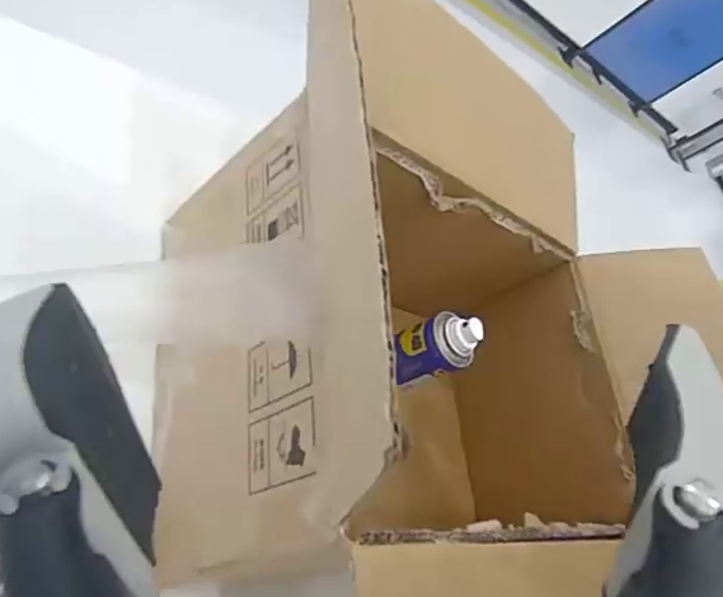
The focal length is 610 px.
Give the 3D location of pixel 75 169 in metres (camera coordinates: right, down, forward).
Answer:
(-0.187, -0.085, 0.397)

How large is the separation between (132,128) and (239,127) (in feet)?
0.341

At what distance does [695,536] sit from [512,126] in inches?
16.94

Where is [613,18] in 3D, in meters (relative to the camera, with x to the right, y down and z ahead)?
(1.515, -1.694, 3.598)

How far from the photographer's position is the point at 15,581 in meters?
0.073

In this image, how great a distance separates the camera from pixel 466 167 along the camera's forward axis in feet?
1.366

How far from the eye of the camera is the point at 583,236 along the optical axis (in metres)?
2.869

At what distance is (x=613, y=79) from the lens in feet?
13.837

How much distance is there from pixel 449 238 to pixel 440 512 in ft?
0.704

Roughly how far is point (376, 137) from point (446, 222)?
9.8 centimetres

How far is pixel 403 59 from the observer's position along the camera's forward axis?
38.2 cm

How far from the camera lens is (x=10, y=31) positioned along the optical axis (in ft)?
1.320

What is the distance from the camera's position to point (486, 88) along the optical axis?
45.0 cm

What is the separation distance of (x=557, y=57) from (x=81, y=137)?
3.832m

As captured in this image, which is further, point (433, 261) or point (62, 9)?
point (62, 9)

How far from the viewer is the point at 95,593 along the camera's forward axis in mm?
74

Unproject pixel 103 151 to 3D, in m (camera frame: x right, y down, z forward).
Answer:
(-0.177, -0.101, 0.419)

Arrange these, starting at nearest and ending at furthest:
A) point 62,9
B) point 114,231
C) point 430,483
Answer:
point 114,231
point 430,483
point 62,9

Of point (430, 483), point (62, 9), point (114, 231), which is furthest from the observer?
point (62, 9)

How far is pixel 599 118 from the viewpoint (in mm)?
3883

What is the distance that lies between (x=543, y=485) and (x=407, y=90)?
29.7 centimetres

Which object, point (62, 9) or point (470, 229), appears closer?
point (470, 229)
